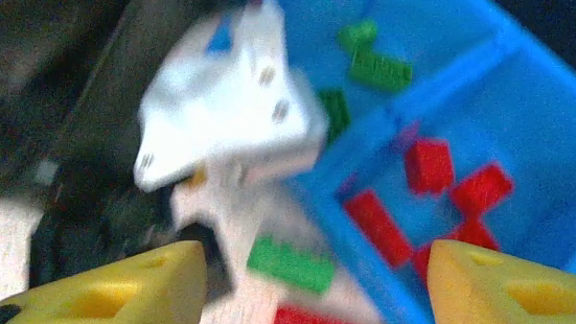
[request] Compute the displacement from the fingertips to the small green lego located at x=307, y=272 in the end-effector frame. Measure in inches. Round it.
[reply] left 0, then down 7, then forward 6
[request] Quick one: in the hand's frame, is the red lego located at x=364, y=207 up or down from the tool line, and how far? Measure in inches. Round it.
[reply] down 6
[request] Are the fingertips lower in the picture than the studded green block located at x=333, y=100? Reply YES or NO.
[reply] YES
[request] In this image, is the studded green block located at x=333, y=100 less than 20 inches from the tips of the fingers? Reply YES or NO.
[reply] YES
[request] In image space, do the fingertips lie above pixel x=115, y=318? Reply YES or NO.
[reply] YES
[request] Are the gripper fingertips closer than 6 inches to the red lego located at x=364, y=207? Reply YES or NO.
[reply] NO
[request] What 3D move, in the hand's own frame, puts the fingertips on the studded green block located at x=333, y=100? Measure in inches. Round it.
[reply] right 1, then down 4, then forward 11
